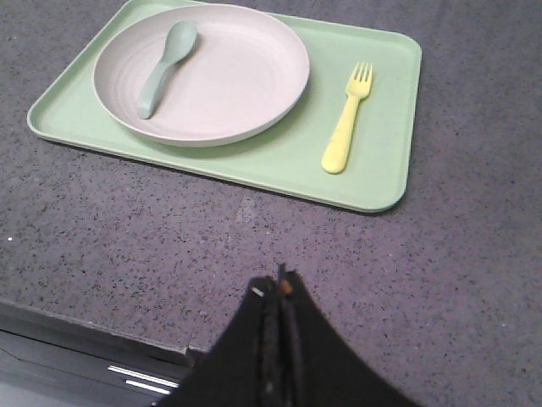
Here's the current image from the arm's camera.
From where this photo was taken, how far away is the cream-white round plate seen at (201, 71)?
about 18.5 inches
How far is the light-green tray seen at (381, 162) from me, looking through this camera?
about 15.5 inches
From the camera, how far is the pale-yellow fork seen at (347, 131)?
about 16.1 inches
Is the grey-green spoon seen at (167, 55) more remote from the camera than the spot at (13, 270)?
yes
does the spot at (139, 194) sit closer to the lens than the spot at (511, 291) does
no
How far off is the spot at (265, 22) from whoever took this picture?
about 19.4 inches
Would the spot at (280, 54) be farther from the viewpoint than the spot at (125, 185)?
yes
